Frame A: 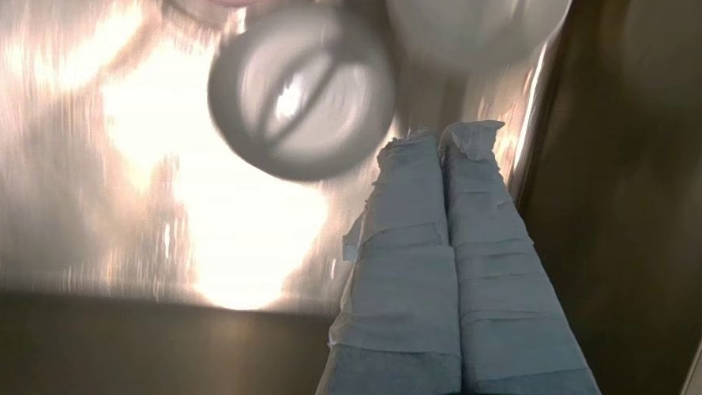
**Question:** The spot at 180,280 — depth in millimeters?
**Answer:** 406

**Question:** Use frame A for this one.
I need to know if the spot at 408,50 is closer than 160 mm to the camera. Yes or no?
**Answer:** No.

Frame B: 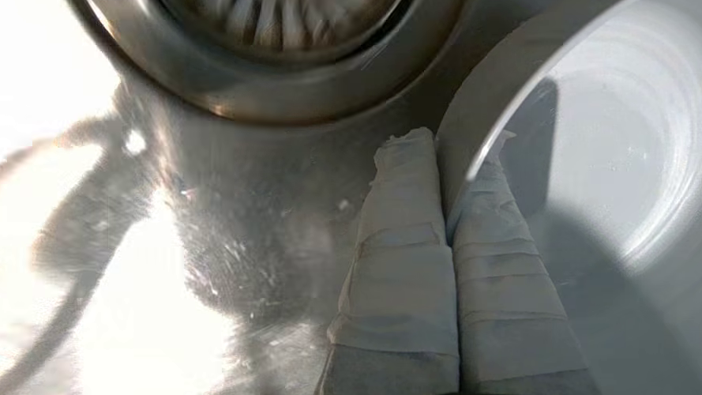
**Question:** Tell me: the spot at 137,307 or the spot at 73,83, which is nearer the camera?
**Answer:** spot at 73,83

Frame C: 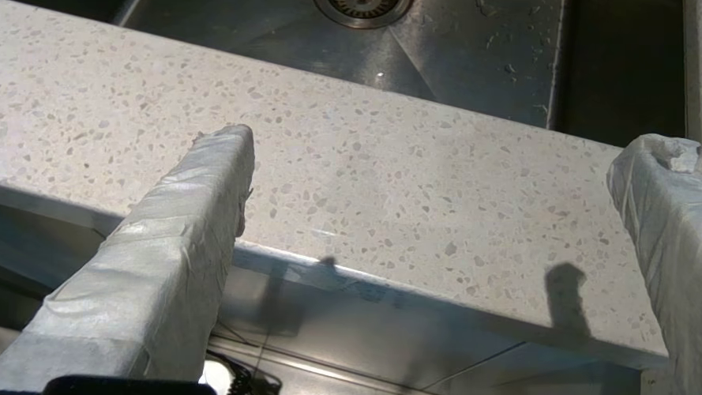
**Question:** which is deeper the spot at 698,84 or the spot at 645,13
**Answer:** spot at 645,13

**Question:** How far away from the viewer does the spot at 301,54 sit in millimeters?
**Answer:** 538

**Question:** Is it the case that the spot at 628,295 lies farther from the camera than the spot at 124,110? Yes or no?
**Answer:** No.

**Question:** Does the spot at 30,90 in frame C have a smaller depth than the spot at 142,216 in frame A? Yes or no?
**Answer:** Yes.

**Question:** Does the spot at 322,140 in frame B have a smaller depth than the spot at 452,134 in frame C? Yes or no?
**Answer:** Yes.

